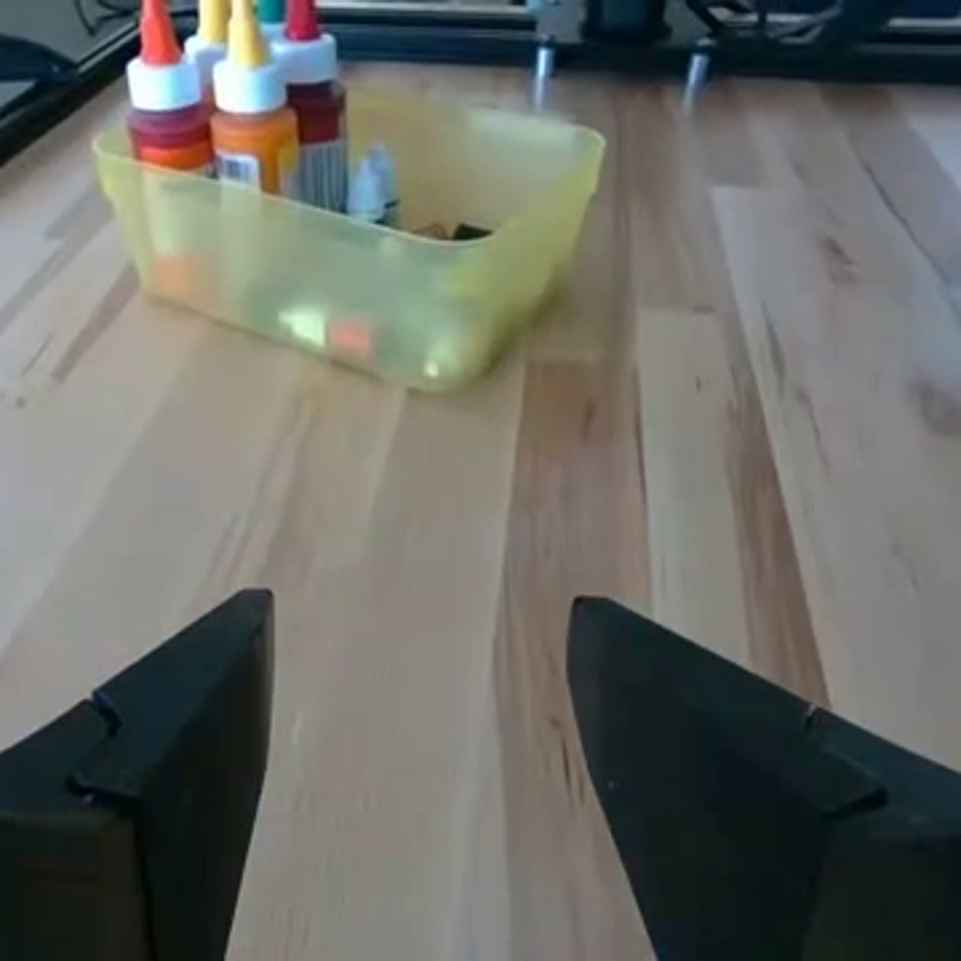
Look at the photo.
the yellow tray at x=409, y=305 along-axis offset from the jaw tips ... 22.1 cm
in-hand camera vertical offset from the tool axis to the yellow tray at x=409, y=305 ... 1.1 cm up
